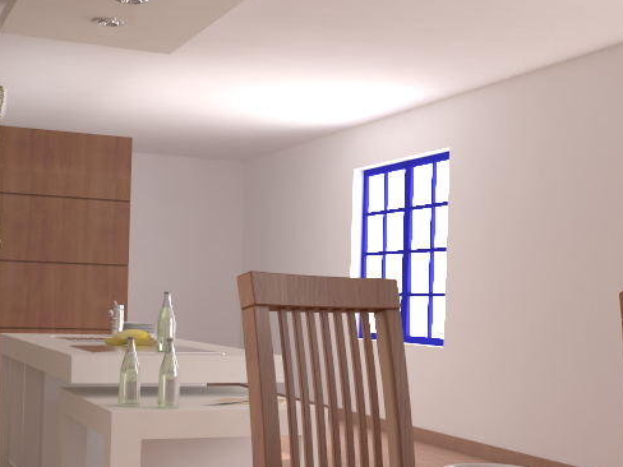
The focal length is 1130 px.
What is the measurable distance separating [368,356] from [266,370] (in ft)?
0.80

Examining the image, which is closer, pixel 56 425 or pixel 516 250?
pixel 56 425

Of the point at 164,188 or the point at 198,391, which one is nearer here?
the point at 198,391

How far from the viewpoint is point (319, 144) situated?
1044 cm

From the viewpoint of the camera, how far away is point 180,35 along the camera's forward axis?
5.98 metres

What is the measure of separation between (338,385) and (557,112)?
3.79 meters

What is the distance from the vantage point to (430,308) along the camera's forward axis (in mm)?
8450

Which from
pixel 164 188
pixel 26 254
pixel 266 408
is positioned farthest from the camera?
pixel 164 188

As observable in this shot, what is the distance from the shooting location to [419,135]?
28.0 feet

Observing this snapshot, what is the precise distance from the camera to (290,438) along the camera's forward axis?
1.82 metres

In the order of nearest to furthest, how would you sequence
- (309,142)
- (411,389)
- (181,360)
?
(181,360), (411,389), (309,142)

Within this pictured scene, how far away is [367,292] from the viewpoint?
198cm

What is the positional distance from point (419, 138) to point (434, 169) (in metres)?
0.26

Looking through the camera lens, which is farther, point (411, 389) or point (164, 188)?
point (164, 188)

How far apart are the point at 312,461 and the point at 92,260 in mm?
5464

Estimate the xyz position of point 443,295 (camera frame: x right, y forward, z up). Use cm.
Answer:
(97, 824, -45)

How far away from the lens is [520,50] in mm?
6533

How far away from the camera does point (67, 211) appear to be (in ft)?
23.3

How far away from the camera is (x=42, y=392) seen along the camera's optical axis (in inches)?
197

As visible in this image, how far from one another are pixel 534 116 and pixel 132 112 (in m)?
3.74

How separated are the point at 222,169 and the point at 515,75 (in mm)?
5625

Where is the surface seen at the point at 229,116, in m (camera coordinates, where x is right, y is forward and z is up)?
(-0.66, 9.44, 0.95)

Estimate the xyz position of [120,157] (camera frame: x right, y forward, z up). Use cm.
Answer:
(-117, 723, 46)
